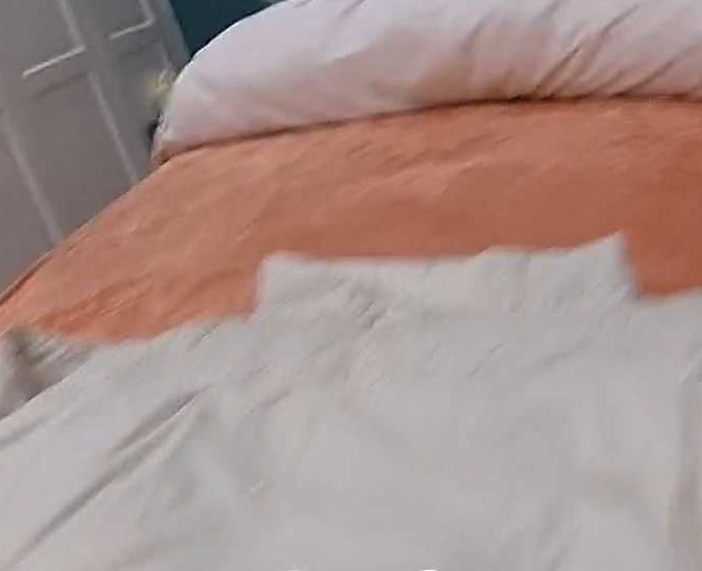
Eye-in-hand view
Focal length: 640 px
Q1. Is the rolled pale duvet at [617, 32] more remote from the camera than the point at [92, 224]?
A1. No.

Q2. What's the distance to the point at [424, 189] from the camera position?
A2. About 23.7 inches.

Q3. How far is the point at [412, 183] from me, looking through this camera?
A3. About 24.8 inches.

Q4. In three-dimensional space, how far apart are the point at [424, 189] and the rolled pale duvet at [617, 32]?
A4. About 15.0 inches.

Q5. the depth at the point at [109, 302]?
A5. About 22.4 inches.

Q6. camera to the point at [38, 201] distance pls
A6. About 56.9 inches.

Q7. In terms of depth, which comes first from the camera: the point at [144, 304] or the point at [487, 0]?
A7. The point at [144, 304].

